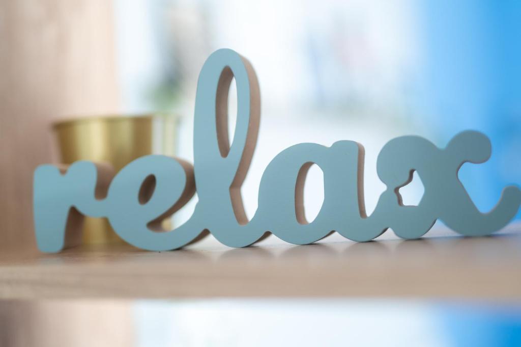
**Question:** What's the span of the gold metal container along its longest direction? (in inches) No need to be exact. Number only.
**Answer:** 4

